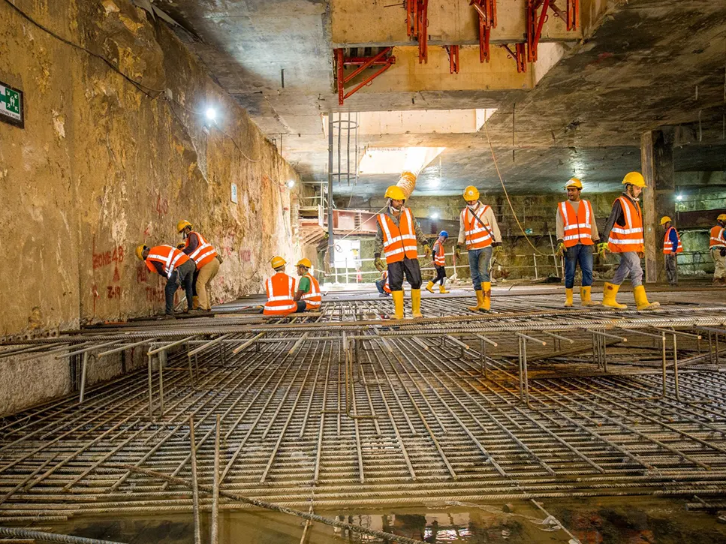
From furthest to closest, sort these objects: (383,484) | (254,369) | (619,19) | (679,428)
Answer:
(619,19) > (254,369) > (679,428) > (383,484)

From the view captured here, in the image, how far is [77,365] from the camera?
199 inches

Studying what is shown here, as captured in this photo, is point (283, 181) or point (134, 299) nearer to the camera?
point (134, 299)

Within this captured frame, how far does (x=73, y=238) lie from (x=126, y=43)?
303cm

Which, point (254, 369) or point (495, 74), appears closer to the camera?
point (254, 369)

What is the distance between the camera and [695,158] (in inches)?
769

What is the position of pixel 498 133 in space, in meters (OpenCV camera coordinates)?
(4.24, -4.31, 14.86)

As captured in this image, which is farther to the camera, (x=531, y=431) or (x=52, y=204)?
(x=52, y=204)

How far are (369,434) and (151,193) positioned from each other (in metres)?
5.33

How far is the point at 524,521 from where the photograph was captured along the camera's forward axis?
2.32 m

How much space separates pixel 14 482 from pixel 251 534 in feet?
5.46

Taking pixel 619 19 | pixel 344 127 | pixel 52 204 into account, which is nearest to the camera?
pixel 52 204

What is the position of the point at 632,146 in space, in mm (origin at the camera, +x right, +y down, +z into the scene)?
(9847, -4582, 17479)

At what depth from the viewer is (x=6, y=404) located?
415 centimetres

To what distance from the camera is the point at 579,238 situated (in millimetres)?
6745

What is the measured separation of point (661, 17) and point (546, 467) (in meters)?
8.35

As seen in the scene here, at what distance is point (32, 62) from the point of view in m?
4.73

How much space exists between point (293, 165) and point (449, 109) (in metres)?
7.58

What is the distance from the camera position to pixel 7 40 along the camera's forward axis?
4.41m

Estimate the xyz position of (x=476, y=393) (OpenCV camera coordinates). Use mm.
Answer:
(1107, 1188, 4652)

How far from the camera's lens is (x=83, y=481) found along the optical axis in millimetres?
2817

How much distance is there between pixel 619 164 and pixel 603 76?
12.0 m

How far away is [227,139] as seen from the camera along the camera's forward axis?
35.0 feet
